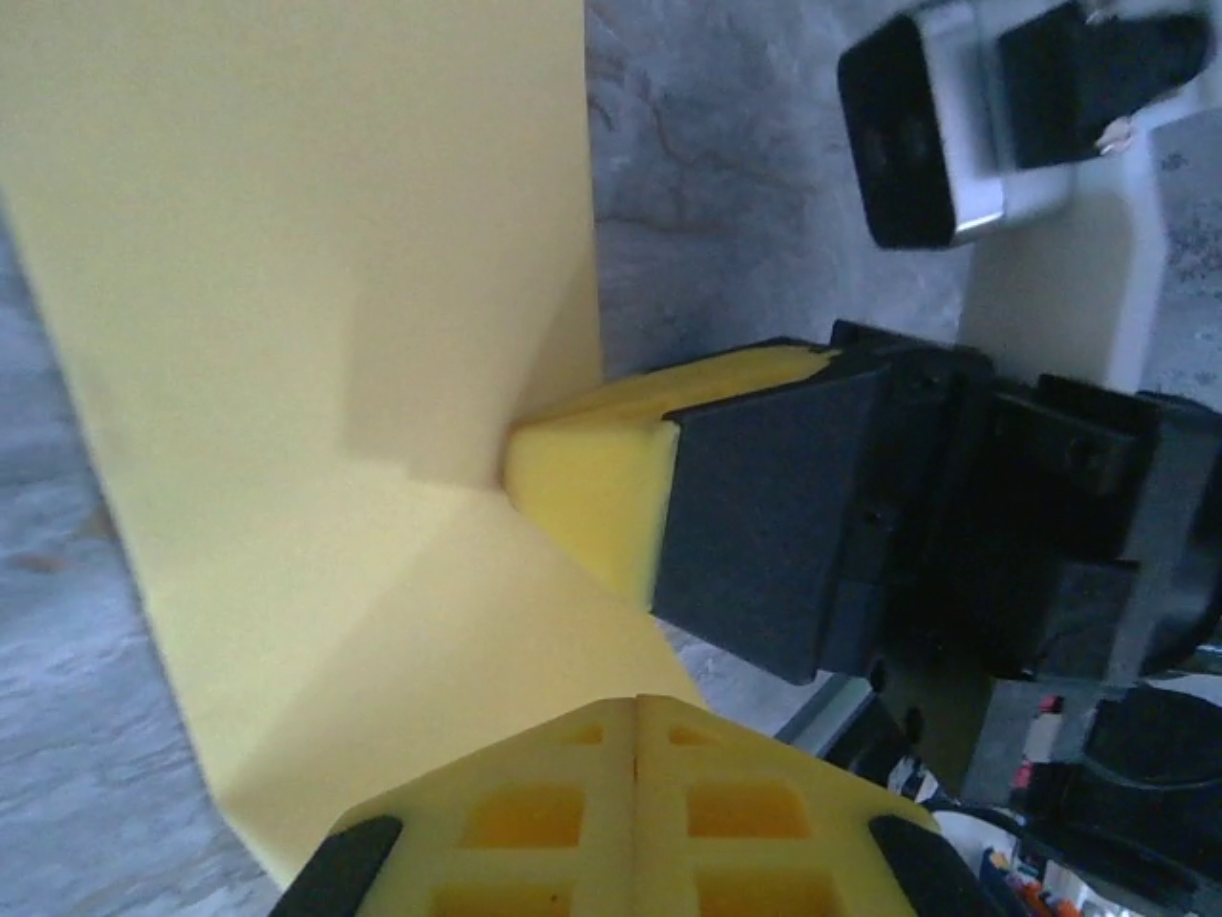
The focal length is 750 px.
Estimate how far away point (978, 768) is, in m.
0.118
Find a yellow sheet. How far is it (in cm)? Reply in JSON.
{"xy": [298, 218], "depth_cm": 11.0}
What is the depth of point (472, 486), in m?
0.147
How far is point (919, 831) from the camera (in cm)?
6.1
